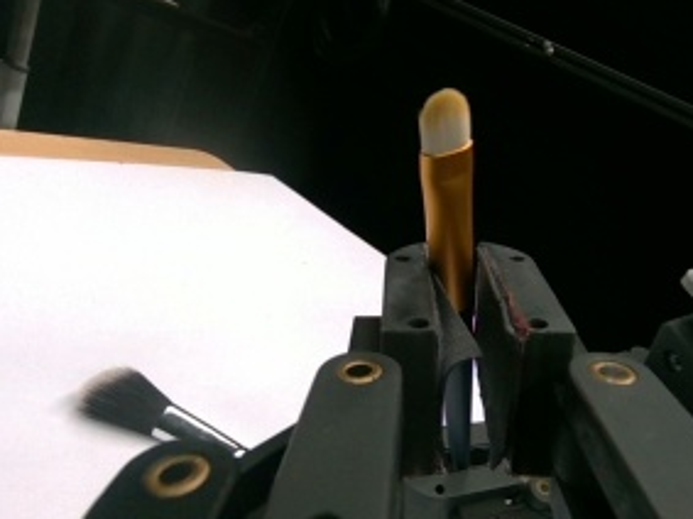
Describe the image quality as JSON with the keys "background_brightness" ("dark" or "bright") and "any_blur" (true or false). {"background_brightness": "dark", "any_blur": true}
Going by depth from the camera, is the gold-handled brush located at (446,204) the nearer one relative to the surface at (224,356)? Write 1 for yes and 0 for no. 1
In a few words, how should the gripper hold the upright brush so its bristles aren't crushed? Grip it below the bristles
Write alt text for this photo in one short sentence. A black robotic gripper holds a small brush upright while another brush lies on a white surface.
